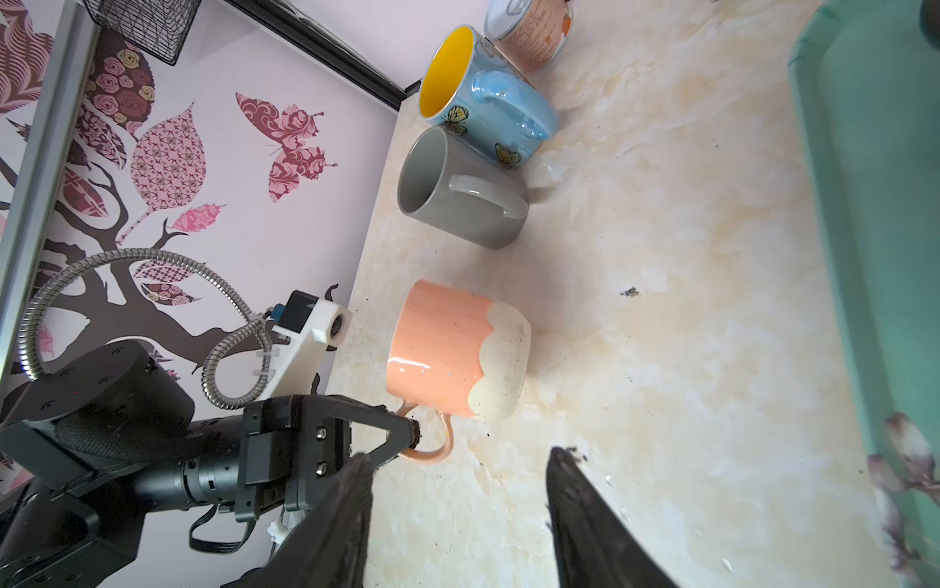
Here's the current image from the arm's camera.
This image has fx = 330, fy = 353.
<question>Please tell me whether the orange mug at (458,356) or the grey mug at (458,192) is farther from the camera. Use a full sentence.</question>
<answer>Comparing the orange mug at (458,356) with the grey mug at (458,192), the object at greater depth is the grey mug.</answer>
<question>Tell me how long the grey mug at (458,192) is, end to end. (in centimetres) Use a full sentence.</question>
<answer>Measured along its longest side, the grey mug at (458,192) is about 13.4 cm.</answer>
